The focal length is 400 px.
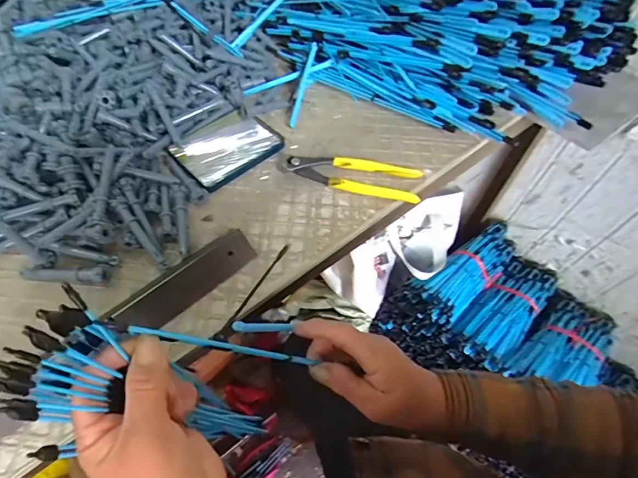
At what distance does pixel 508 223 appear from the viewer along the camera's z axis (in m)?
0.937

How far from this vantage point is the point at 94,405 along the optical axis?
0.744ft

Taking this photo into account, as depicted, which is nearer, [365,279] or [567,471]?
[567,471]

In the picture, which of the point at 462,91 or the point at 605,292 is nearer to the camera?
the point at 462,91

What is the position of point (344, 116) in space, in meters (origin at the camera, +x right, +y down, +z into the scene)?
(0.034, -0.173, 0.565)

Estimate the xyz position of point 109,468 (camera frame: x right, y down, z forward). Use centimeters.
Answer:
(-11.6, 12.7, 20.8)

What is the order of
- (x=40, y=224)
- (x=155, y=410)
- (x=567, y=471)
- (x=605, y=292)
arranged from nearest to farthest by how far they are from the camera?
(x=155, y=410)
(x=567, y=471)
(x=40, y=224)
(x=605, y=292)

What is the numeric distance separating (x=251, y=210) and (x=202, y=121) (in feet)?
0.543

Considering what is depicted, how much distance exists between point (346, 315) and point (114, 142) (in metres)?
0.681

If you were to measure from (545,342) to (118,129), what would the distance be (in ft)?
2.626

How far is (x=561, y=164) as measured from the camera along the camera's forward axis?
2.511 ft

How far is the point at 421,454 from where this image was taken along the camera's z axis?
16.30 inches

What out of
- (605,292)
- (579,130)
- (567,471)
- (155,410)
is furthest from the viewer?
(605,292)

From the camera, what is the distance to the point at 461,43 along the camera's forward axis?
20.37 inches

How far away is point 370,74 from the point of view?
0.571m

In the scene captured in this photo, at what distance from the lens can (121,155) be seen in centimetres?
43.2

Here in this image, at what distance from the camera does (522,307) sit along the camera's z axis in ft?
2.704

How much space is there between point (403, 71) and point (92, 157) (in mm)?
416

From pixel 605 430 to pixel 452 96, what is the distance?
40.0 cm

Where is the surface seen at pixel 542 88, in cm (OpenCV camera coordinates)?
(28.9, -19.6, 54.6)

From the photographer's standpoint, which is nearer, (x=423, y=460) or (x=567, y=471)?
(x=567, y=471)

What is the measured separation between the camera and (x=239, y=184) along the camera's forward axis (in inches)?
19.00

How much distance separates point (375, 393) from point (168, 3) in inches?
24.27
